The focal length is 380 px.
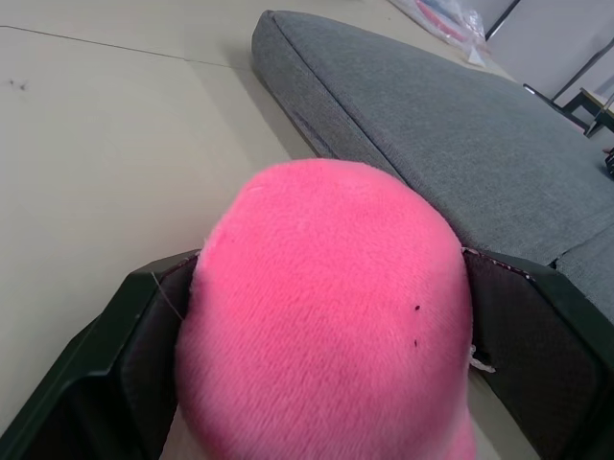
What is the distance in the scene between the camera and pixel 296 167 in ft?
0.324

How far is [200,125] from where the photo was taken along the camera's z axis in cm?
18.5

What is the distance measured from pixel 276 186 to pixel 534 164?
187 mm

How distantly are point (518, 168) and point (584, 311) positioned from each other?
15.7 cm

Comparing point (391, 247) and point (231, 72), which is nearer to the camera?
point (391, 247)

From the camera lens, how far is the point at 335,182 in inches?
3.78

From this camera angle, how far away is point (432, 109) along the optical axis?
20.6cm

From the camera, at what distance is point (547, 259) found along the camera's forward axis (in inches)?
5.71

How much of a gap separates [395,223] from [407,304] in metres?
0.021

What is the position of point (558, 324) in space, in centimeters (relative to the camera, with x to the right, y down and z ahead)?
(4.3, 1.6, 6.3)

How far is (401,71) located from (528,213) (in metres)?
0.114

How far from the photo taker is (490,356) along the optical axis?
0.265 feet

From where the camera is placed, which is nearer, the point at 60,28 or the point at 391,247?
the point at 391,247

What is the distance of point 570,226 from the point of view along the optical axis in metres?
0.172

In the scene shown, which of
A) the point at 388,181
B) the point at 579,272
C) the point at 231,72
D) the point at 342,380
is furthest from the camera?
the point at 231,72

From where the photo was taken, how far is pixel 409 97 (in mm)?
205

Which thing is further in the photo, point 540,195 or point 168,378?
point 540,195

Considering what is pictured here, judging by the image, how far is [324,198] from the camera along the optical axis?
0.299 feet

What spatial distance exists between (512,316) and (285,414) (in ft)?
0.157

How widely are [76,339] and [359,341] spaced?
0.049m

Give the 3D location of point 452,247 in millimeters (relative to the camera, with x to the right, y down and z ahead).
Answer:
(38, 5, 96)

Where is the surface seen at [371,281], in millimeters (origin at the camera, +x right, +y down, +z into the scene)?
(14, 11, 80)

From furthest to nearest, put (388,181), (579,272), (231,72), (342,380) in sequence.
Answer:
(231,72), (579,272), (388,181), (342,380)
